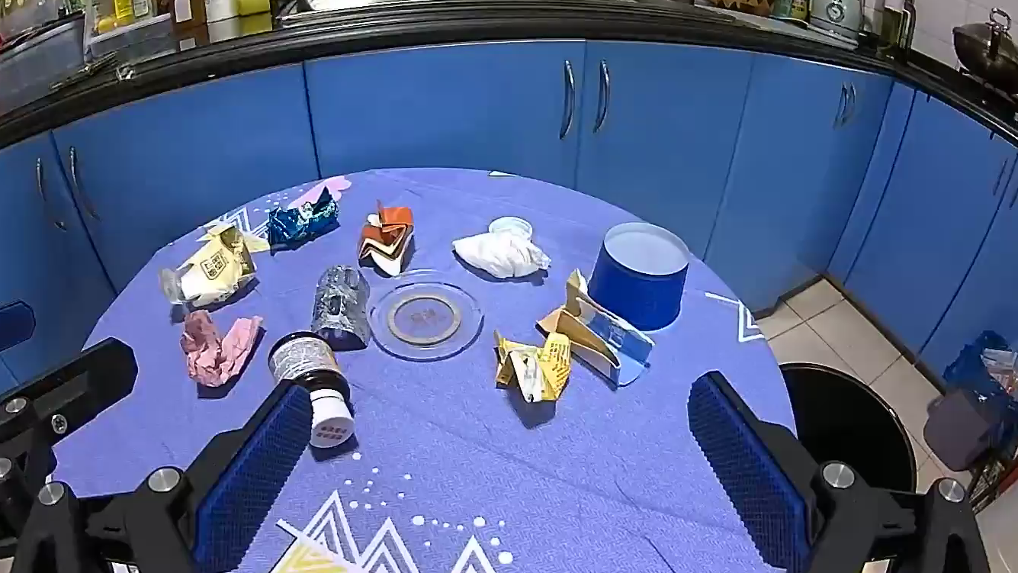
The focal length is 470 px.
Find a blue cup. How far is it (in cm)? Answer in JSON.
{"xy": [640, 280], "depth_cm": 32.9}
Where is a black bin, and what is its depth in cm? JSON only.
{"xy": [849, 437], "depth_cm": 37.1}
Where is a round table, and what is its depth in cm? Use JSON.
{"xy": [577, 489], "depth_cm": 23.9}
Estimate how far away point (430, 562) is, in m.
0.20
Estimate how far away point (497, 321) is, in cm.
35.3
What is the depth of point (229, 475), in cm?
6.9
